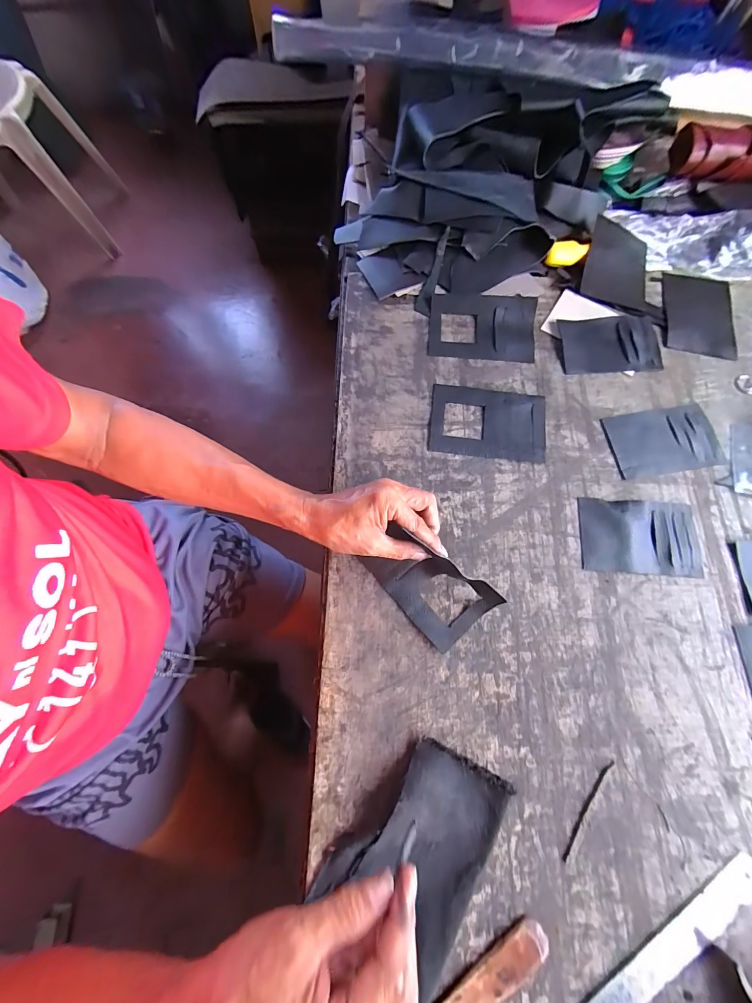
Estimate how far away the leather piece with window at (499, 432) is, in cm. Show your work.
Edges: (429, 417), (545, 430)
Actual size ≈ 13.6 cm
Size in pixels = √((545 - 429)² + (430 - 417)²) = 117 px
Focal length ≈ 360 px
Depth = focal length · actual size / size in pixels = 360 · 13.6 / 117 = 41.8 cm
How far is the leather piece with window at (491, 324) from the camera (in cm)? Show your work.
Edges: (428, 324), (533, 330)
Actual size ≈ 13.4 cm
Size in pixels = √((533 - 428)² + (330 - 324)²) = 105 px
Depth = focal length · actual size / size in pixels = 360 · 13.4 / 105 = 45.9 cm
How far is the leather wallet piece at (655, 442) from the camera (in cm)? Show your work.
Edges: (611, 453), (715, 433)
Actual size ≈ 12.2 cm
Size in pixels = √((715 - 611)² + (453 - 433)²) = 106 px
Depth = focal length · actual size / size in pixels = 360 · 12.2 / 106 = 41.4 cm
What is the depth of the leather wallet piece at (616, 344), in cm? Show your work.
Edges: (560, 349), (658, 341)
Actual size ≈ 12.3 cm
Size in pixels = √((658 - 560)² + (349 - 341)²) = 98 px
Depth = focal length · actual size / size in pixels = 360 · 12.3 / 98 = 45.2 cm
